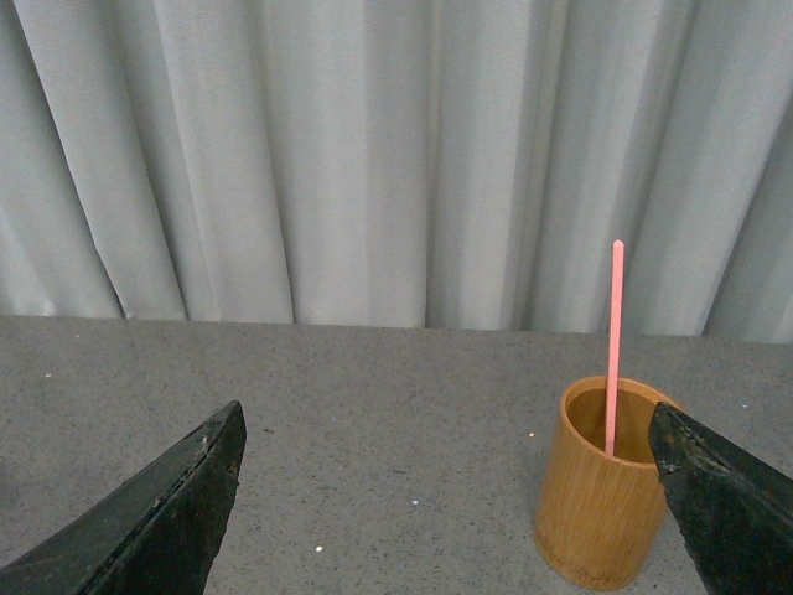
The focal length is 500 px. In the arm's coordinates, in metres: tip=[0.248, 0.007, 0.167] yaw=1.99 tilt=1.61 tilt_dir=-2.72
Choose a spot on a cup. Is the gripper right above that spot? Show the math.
Cup: pixel (601, 508)
Going straight down, the gripper lands: below the image
Gap right in the image ≈ 0.112 m
Gap up in the image ≈ 0.132 m
Image right, in the arm's axes = (cos(yaw), sin(yaw)) = (cos(1.99), sin(1.99)) = (-0.407, 0.913)
Image up, in the arm's axes = (-sin(yaw), cos(yaw)) = (-0.913, -0.407)
Move = gap right × image right + gap up × image up = 0.112 × (-0.407, 0.913) + 0.132 × (-0.913, -0.407) = (-0.166, 0.049) m
Goal = tip + move = (0.248, 0.007) + (-0.166, 0.049) = (0.082, 0.056) m
Distance to move = √((-0.166)² + 0.049²) = 0.173 m
Lined up (within 0.02 m)? 0.173 ≥ 0.02, so no
